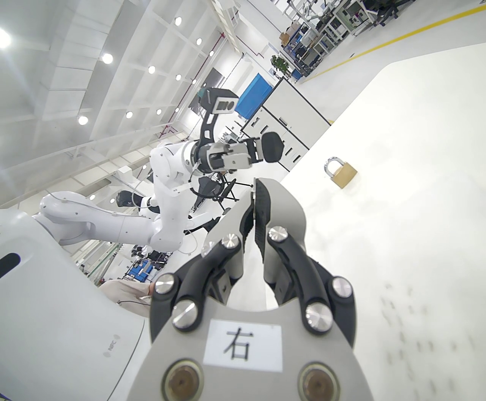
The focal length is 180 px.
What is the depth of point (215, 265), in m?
0.071
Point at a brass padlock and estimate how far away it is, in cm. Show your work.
Location: (344, 173)
Edge pixels: (331, 178), (346, 162)
Size in pixels = sqrt((346 - 331)^2 + (178 - 162)^2) = 22 px
Physical size ≈ 4.1 cm
Depth = focal length * physical size / size in pixels = 180 * 4.1 / 22 = 33.5 cm
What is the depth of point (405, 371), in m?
0.131
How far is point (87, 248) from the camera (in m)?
4.958
